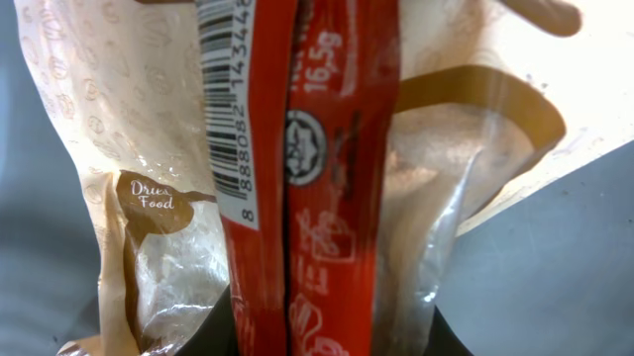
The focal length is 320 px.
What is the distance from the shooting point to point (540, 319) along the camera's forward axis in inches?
4.09

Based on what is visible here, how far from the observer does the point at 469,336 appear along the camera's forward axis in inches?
4.29

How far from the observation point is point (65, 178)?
126 mm

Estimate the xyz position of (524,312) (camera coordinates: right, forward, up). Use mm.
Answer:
(67, 104, -44)

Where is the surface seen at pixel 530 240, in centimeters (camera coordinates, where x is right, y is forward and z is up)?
(6.4, 9.6, -1.9)

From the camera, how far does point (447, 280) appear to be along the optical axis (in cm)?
10.2

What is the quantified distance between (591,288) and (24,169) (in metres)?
0.207

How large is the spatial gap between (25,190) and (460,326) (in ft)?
0.576

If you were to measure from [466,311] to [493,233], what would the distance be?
29mm

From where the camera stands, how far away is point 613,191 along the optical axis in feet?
0.289

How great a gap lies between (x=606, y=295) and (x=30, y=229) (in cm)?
21.7

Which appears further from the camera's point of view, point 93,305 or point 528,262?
point 93,305

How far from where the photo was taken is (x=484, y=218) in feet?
0.306

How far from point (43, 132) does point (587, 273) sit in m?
0.193

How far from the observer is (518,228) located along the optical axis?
95mm

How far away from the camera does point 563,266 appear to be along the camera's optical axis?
0.097 meters

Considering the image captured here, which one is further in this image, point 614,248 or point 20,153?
point 20,153

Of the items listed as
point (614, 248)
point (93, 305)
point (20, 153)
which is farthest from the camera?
point (93, 305)

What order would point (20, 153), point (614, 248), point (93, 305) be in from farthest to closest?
point (93, 305) > point (20, 153) > point (614, 248)

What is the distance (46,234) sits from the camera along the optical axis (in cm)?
13.7

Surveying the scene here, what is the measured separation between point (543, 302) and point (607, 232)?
0.093 ft

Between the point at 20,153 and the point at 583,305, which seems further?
the point at 20,153

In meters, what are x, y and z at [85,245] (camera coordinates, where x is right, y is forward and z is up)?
(-0.099, 0.136, -0.029)
